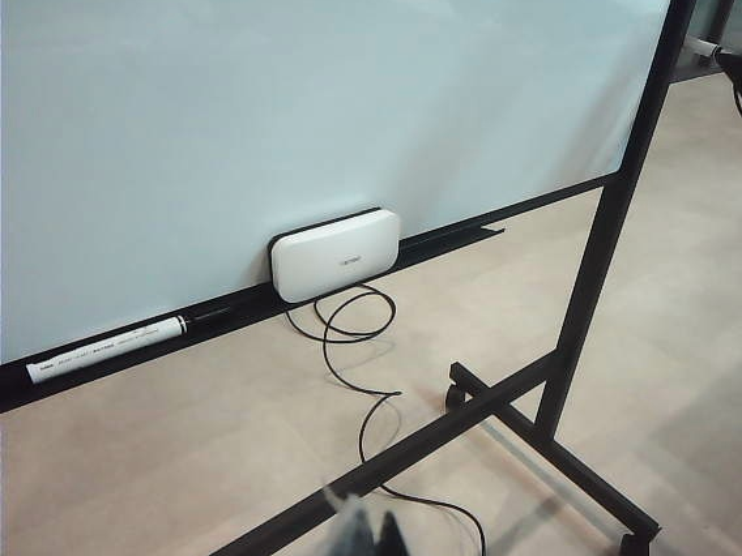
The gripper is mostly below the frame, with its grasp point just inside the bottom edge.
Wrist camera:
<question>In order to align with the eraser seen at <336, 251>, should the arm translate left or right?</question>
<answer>Left</answer>
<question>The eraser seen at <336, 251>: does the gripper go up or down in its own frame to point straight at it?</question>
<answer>Down</answer>
